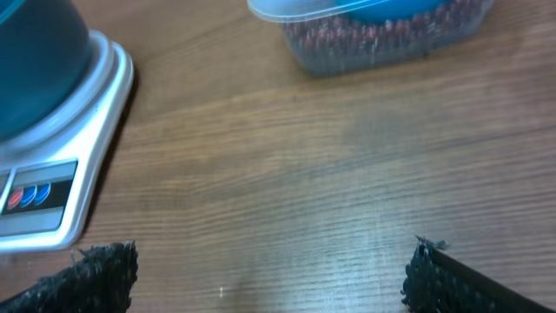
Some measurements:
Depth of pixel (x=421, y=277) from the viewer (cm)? 9.0
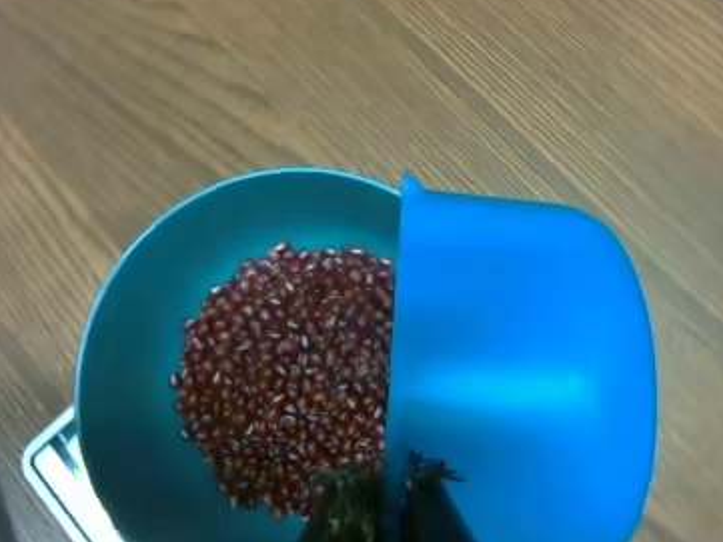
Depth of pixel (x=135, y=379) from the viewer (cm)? 28.7
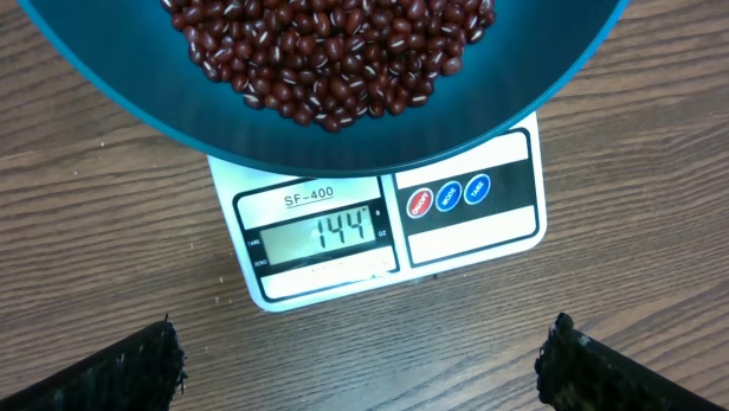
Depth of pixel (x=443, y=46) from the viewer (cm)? 14.9
